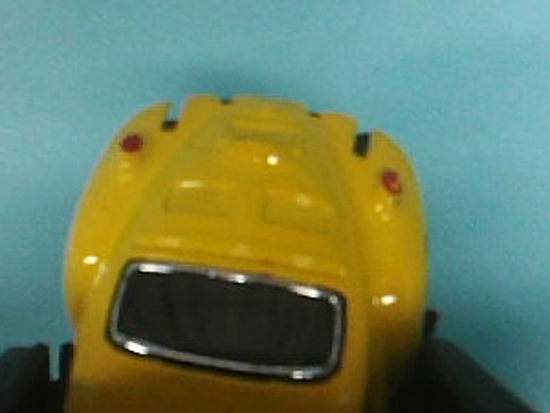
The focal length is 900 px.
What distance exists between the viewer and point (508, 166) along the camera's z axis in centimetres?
17.7

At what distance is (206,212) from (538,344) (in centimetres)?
9.3

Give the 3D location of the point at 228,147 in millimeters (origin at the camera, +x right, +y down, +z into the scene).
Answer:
(-6, -7, 112)

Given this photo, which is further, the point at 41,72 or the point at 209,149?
the point at 41,72

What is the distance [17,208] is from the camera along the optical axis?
171 mm

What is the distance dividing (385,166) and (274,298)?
2.7 cm

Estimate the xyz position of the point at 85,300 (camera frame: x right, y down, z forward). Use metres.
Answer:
(-0.024, 0.012, 0.111)

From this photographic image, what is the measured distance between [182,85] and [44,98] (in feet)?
0.088

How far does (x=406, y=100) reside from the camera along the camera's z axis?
0.177 m

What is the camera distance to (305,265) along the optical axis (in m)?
0.104

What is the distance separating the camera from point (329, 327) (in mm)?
102

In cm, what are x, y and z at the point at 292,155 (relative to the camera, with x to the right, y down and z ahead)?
(0.2, -0.6, 11.2)

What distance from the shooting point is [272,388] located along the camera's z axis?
99 mm

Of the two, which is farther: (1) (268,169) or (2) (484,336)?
(2) (484,336)

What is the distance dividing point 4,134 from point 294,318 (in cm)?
9.2

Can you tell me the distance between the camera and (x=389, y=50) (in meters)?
0.177

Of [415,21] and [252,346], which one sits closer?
[252,346]

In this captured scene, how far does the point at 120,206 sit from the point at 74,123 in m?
0.065

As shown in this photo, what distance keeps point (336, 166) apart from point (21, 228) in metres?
0.080

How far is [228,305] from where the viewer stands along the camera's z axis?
0.102 metres

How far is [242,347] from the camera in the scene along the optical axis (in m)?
0.100
